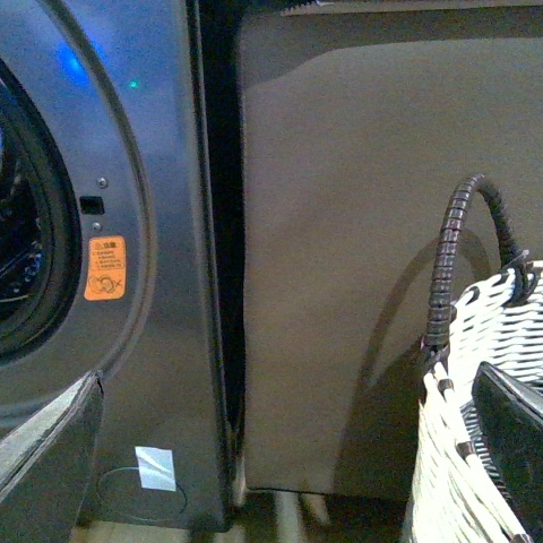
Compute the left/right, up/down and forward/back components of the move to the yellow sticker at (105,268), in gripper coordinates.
left by 12.3 cm, then down by 11.7 cm, then forward by 26.0 cm
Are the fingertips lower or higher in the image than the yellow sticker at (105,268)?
lower
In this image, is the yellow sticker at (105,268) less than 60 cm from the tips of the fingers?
yes
